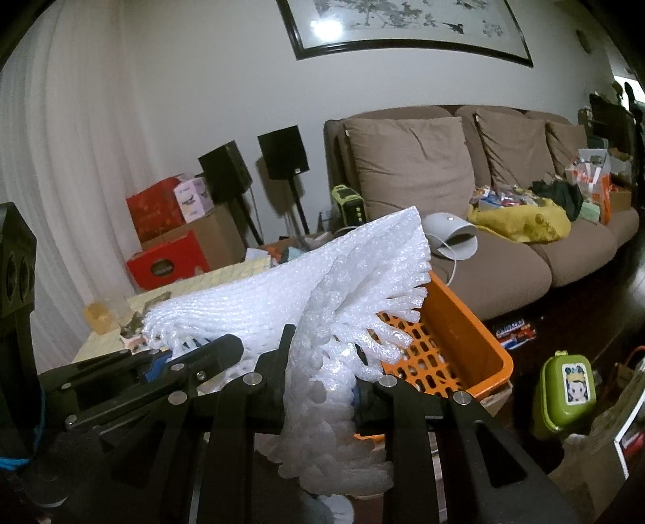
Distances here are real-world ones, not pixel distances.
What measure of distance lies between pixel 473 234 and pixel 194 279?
821 millimetres

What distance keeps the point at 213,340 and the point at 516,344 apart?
105.2 cm

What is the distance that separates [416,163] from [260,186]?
766 mm

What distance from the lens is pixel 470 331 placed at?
0.882ft

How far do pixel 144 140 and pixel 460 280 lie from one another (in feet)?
5.01

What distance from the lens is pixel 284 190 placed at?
1.23m

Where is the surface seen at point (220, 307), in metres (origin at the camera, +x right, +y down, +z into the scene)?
(-0.062, 0.026, 0.152)

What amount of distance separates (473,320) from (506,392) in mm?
107

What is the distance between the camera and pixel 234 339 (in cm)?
13.9

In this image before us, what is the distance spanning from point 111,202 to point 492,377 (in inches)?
46.00

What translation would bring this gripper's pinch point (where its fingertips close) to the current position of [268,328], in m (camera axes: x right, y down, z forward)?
(-0.031, 0.002, 0.021)

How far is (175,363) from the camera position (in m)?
0.10

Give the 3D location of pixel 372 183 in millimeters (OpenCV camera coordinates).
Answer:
(216, -319, 892)

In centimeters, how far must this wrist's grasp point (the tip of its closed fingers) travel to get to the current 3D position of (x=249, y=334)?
4.7

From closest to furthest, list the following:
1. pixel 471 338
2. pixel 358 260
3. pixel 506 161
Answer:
pixel 358 260 < pixel 471 338 < pixel 506 161

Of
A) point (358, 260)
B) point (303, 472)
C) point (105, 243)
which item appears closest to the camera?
point (303, 472)

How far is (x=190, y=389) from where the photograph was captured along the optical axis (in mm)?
89

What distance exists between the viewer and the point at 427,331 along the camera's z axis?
1.270ft

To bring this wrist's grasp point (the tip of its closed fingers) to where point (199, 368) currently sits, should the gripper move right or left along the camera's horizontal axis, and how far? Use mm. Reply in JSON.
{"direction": "left", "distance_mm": 59}

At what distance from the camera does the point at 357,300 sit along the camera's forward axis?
10.8 cm

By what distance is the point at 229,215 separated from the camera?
1055 millimetres

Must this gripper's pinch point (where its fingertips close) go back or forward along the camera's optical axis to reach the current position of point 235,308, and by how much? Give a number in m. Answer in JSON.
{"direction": "forward", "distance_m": 0.025}

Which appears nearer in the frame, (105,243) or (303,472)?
(303,472)

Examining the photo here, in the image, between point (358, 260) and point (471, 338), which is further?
point (471, 338)

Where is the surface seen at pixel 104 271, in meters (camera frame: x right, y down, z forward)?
(-0.723, 0.014, 0.621)

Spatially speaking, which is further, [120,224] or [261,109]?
[261,109]

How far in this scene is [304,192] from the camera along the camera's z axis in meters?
1.24
